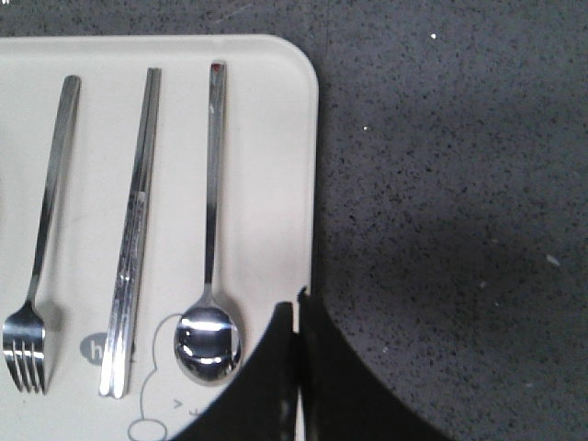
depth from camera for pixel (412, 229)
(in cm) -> 24.8 cm
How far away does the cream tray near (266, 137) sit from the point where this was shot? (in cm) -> 26.1 cm
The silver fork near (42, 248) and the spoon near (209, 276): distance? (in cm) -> 9.9 cm
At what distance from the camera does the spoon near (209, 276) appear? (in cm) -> 25.5 cm
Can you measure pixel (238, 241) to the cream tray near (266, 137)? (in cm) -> 6.2 cm
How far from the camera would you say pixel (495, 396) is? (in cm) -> 23.4 cm
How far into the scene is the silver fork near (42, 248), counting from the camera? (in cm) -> 26.4 cm
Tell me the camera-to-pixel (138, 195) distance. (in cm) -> 26.2 cm
